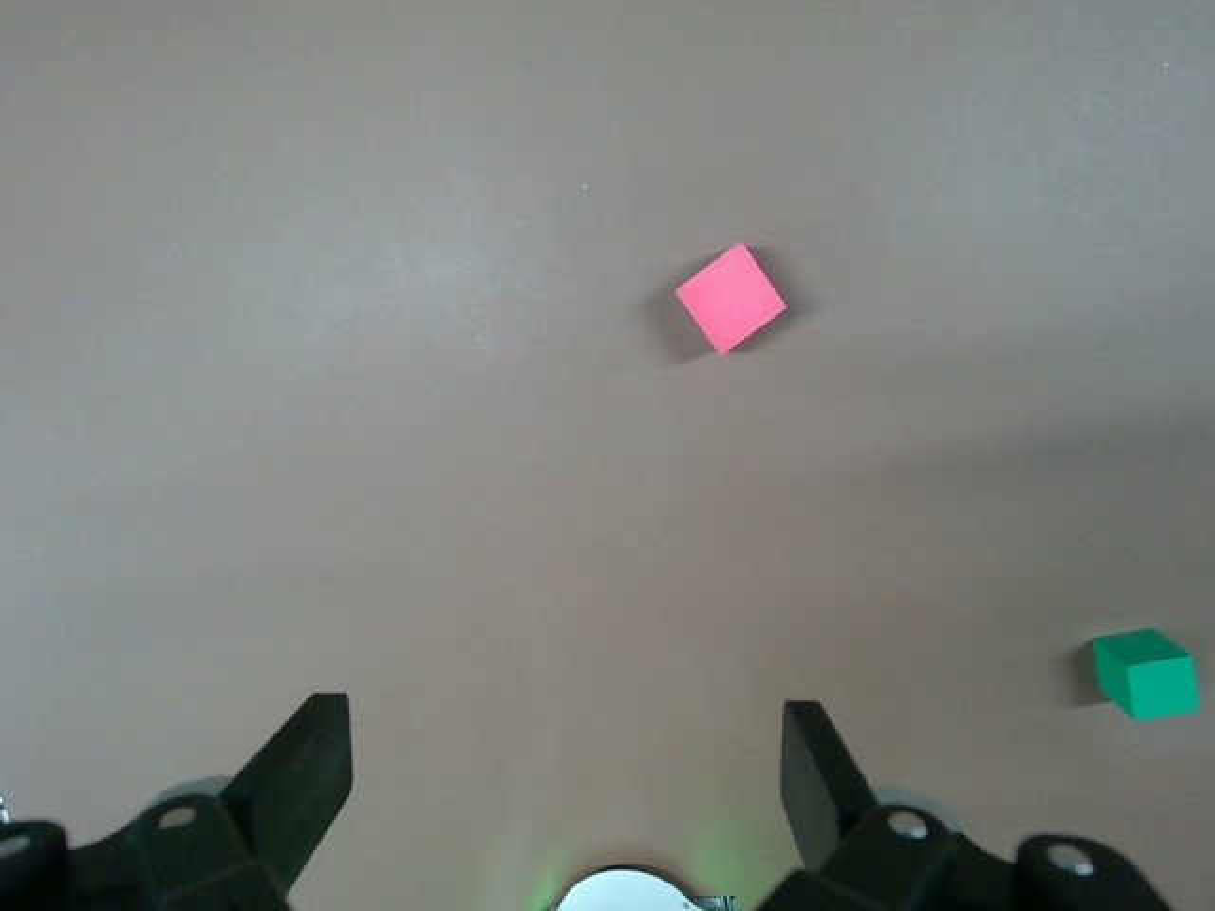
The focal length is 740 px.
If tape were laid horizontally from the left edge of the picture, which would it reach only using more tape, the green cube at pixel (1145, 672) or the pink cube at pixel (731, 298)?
The green cube
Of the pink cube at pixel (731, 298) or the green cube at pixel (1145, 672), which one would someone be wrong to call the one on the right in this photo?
The pink cube
